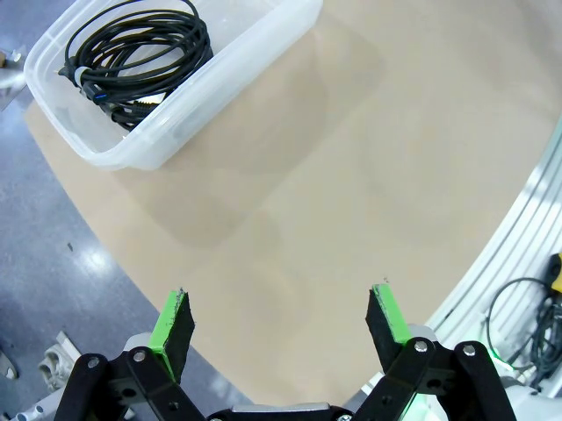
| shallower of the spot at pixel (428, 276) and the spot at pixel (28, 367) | spot at pixel (428, 276) |
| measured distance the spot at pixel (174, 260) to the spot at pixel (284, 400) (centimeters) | 20.4 |
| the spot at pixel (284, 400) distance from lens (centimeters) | 32.1 |
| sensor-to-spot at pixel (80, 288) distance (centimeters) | 121.0 |
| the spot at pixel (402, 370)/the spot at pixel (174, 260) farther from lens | spot at pixel (174, 260) |
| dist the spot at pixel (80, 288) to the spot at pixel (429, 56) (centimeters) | 149.2 |
